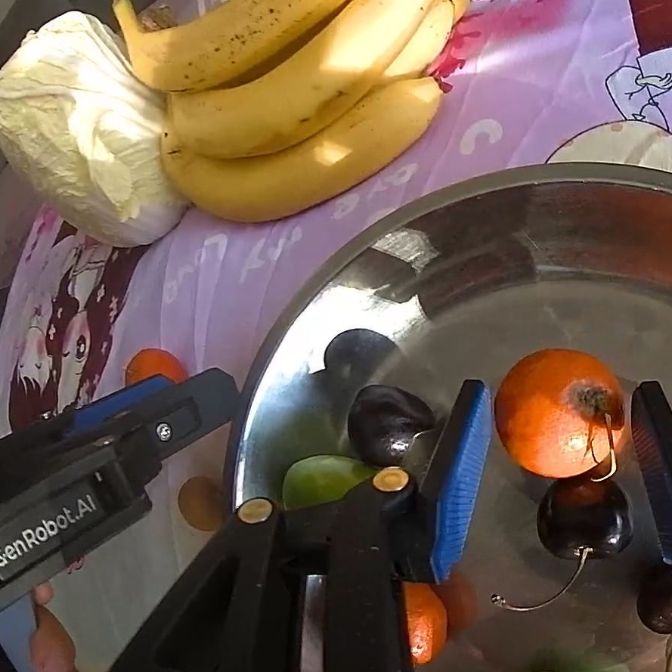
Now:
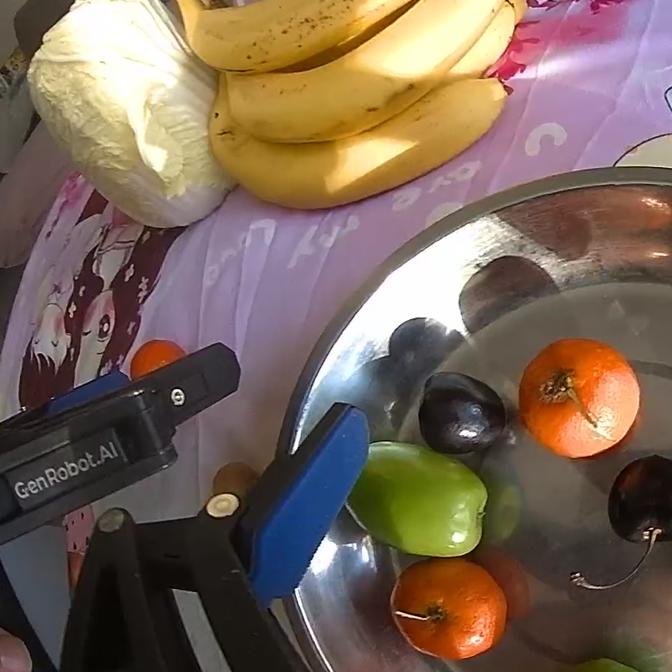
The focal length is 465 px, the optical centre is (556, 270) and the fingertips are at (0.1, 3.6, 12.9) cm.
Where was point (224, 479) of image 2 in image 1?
[188, 494]
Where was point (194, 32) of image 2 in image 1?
[137, 56]
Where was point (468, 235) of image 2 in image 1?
[391, 244]
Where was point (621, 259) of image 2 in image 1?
[552, 260]
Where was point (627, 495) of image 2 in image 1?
[554, 512]
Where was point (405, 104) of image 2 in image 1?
[339, 111]
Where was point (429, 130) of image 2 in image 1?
[365, 135]
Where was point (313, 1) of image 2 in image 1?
[241, 17]
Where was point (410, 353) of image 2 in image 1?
[346, 365]
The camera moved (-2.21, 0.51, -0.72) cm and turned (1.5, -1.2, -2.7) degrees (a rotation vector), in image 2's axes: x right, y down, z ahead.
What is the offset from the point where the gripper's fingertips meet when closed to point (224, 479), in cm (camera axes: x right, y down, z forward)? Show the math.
Match in image 1: (188, 494)
Lens distortion: too large to triangulate
Depth by eye ≈ 14.6 cm
Right of the camera ≈ -14.2 cm
Down from the camera ≈ 8.9 cm
Offset = (right, down, depth) - fingertips = (-14.2, 8.9, 14.6) - (0.1, 3.6, 12.9) = (-14.3, 5.3, 1.7) cm
If I closed now, would that point be between the fingertips? no
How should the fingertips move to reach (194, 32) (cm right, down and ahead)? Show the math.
Match in image 1: (137, 56)
Lens distortion: too large to triangulate
Depth by eye ≈ 15.5 cm
Right of the camera ≈ -18.0 cm
Down from the camera ≈ -11.8 cm
Offset = (right, down, depth) - fingertips = (-18.0, -11.8, 15.5) - (0.1, 3.6, 12.9) = (-18.1, -15.4, 2.6) cm
If I closed now, would that point be between the fingertips? no
